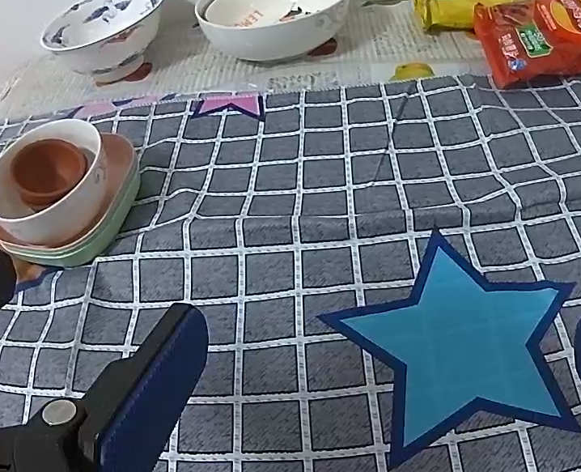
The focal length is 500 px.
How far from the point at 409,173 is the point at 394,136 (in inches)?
2.00

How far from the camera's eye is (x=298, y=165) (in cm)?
44.3

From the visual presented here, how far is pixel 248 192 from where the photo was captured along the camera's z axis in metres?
0.43

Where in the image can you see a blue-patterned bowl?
(103, 36)

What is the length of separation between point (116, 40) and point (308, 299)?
397 millimetres

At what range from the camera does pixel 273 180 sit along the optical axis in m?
0.44

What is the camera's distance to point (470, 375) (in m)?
0.29

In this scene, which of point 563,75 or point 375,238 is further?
point 563,75

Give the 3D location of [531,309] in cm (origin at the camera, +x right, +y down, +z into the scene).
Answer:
(16.0, 5.3, 30.7)

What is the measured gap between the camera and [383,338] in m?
0.32

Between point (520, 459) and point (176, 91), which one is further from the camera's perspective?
point (176, 91)

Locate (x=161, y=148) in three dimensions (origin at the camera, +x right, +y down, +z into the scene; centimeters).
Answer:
(-13.1, -8.4, 48.5)

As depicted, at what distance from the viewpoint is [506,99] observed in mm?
456

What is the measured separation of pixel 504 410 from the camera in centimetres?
26.9

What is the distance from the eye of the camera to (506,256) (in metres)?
0.34

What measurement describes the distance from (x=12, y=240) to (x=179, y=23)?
0.45 m

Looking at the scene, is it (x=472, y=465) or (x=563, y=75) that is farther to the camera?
(x=563, y=75)

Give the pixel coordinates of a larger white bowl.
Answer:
(273, 11)

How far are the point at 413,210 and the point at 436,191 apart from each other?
0.123 ft
